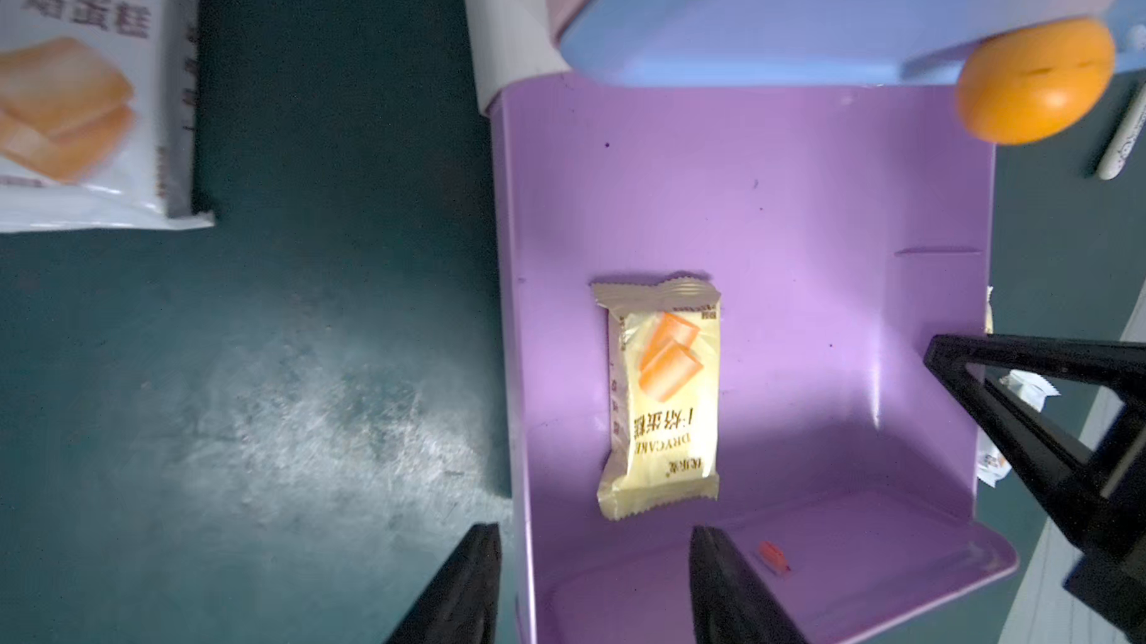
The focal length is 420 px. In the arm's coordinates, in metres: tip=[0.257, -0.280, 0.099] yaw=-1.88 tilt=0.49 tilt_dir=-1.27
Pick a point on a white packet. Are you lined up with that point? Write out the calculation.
White packet: pixel (98, 8)
Going straight down, the gripper lands at: (522, 423)
Error right in the picture ≈ -0.100 m
Error up in the picture ≈ 0.118 m
Picture right, in the arm's axes = (cos(yaw), sin(yaw)) = (cos(-1.88), sin(-1.88)) = (-0.304, -0.953)
Picture up, in the arm's axes = (-sin(yaw), cos(yaw)) = (0.953, -0.304)
Move = error right × picture right + error up × picture up = -0.100 × (-0.304, -0.953) + 0.118 × (0.953, -0.304) = (0.143, 0.059) m
Goal = tip + move = (0.257, -0.280) + (0.143, 0.059) = (0.400, -0.221) m
Length of the move = √(0.143² + 0.059²) = 0.155 m
Lined up (within 0.02 m)? 0.155 ≥ 0.02, so no
